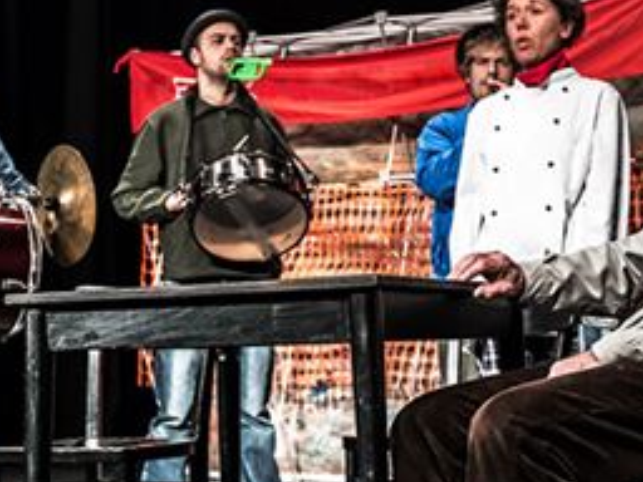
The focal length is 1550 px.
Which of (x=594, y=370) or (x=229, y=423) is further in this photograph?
(x=229, y=423)

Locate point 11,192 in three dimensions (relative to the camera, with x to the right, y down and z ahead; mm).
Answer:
(-866, -137, 4329)

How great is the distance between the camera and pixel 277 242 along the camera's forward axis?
4.05 m

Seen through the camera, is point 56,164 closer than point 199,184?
No

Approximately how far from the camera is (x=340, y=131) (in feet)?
22.9

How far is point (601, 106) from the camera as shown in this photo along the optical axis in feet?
12.6

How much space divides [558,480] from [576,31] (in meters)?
1.75

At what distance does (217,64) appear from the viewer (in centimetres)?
472

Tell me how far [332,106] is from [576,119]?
3119mm

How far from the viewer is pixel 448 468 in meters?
2.58

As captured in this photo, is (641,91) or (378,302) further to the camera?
(641,91)

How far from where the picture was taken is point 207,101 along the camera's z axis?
477 cm

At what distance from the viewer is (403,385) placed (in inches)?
272

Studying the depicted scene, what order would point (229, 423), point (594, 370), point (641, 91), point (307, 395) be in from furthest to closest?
point (307, 395) → point (641, 91) → point (229, 423) → point (594, 370)

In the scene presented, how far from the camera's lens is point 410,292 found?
261 centimetres

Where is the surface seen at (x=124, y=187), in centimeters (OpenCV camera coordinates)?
(-59, -16, 467)

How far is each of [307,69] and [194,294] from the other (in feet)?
14.4

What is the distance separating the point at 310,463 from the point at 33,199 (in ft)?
10.3

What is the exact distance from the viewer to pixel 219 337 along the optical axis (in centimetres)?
265

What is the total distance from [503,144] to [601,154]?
0.81 ft

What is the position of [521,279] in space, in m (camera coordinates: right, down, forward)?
(0.35, 0.07, 2.72)

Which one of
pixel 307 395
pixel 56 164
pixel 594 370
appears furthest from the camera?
pixel 307 395

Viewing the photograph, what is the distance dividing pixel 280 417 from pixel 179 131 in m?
2.71
